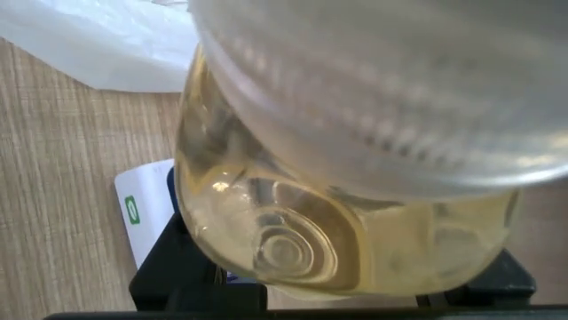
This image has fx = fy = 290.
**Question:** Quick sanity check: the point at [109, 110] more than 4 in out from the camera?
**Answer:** yes

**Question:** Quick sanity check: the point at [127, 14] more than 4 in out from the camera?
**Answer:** yes

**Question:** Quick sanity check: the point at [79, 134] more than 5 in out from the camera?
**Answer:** yes

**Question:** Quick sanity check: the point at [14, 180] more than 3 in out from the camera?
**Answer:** yes

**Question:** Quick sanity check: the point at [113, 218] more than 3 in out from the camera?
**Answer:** yes

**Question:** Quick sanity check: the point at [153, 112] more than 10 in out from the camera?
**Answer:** no

